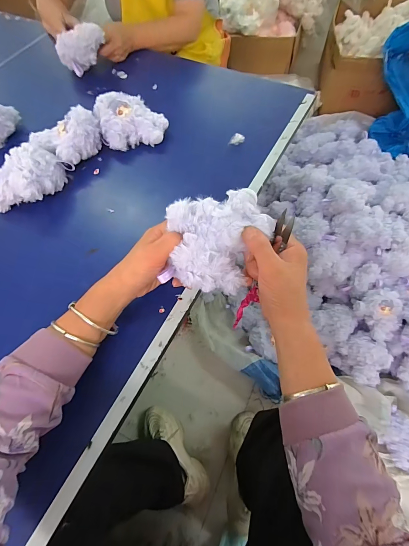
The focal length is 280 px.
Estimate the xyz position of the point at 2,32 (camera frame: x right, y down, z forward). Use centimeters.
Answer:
(-58.2, -69.2, 81.0)

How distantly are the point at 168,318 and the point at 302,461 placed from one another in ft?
0.745

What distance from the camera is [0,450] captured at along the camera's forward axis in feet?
0.873

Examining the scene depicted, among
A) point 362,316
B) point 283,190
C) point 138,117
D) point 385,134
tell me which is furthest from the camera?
point 385,134

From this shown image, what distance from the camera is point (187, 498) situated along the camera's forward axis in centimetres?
64.9

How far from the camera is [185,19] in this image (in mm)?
701

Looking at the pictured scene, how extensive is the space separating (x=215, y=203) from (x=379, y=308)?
0.615m

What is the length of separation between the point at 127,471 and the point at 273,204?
805 mm

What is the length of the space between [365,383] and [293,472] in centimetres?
53.4

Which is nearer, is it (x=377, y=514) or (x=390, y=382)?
(x=377, y=514)

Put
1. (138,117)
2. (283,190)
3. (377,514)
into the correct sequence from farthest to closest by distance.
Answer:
(283,190), (138,117), (377,514)

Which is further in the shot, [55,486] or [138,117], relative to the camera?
[138,117]

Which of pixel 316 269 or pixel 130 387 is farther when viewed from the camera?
pixel 316 269

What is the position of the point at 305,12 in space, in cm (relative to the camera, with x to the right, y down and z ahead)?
(41.5, -107.4, 115.9)

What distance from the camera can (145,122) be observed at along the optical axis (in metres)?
0.527

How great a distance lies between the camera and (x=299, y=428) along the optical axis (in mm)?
310

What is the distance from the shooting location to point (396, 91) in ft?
3.229

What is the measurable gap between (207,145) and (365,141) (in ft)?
2.758

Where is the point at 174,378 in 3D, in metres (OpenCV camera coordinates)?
(-0.093, 0.330, 0.876)

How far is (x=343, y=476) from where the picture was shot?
10.38 inches

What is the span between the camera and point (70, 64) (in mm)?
618

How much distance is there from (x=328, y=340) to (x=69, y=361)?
0.668m

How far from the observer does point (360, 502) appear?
259 mm
